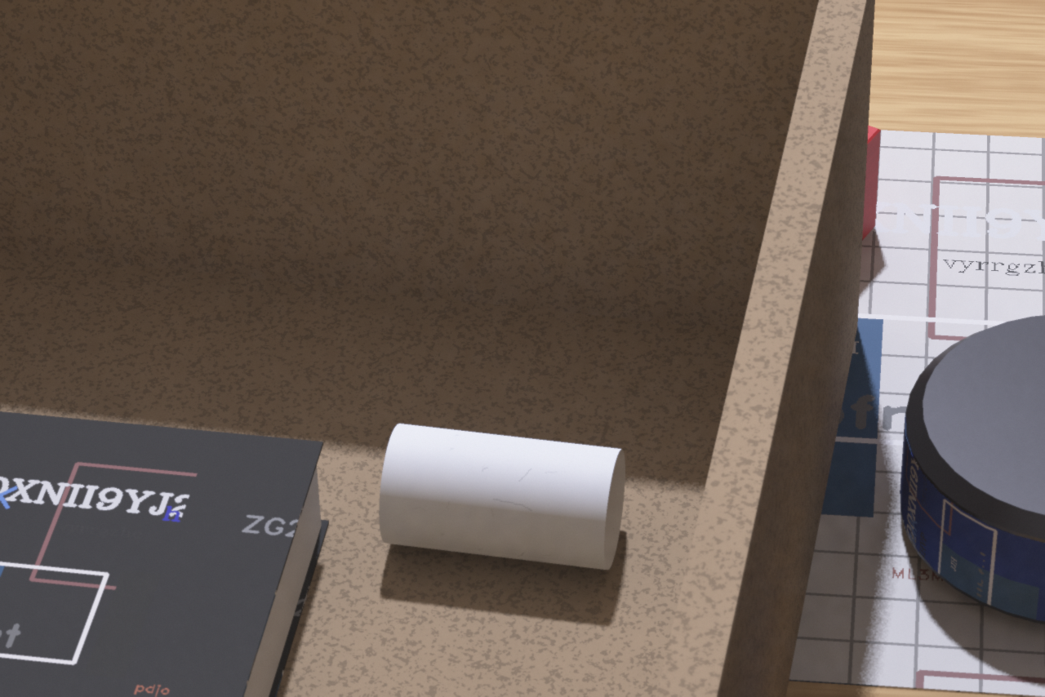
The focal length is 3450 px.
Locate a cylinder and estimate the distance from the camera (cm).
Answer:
(502, 496), 82.9 cm

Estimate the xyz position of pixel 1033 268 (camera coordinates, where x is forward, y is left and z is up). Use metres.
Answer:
(0.937, -0.139, 0.022)

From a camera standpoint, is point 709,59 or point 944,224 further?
point 944,224

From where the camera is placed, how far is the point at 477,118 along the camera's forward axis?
886 millimetres

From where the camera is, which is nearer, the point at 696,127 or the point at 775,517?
the point at 775,517

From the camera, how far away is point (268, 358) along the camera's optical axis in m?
0.91

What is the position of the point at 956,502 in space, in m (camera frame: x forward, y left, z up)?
(0.819, -0.103, -0.037)

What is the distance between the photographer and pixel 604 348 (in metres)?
0.91

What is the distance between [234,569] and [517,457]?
75 millimetres

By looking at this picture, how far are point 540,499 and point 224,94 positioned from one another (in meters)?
0.15

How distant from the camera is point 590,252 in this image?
2.976 ft

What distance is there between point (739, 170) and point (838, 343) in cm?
5.6

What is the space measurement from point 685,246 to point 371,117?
0.289 ft

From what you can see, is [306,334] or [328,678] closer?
[328,678]

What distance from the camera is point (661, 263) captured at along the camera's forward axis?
0.91 m

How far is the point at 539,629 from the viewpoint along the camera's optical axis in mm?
828

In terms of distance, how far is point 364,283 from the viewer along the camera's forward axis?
0.93 meters

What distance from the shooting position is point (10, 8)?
2.931 feet
